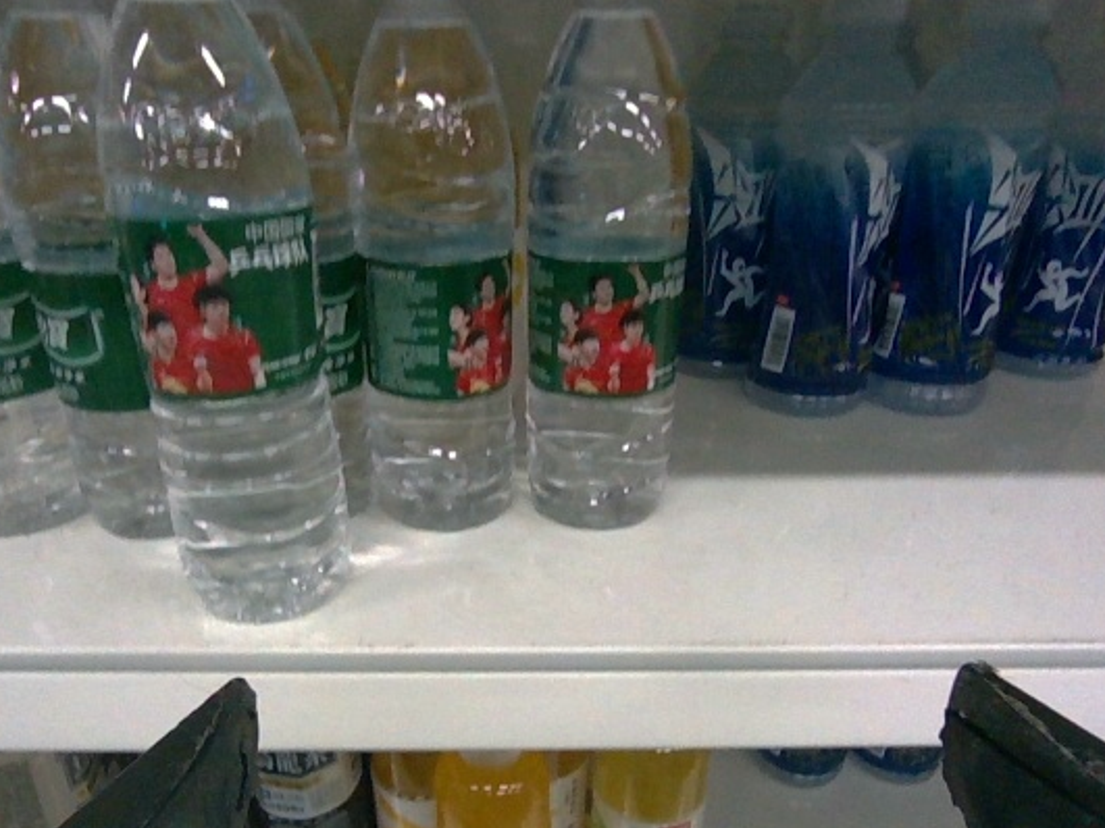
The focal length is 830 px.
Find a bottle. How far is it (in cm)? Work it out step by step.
Pixel: (431, 142)
Edge pixels: (368, 265), (507, 259)
Apparent size = √((507 − 368)² + (265 − 259)²) = 139 px
Real size ≈ 5.2 cm
Distance = focal length × real size / apparent size = 830 × 5.2 / 139 = 31.1 cm
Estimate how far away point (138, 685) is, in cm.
28.9
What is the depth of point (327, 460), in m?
0.295
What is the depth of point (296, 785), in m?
0.456
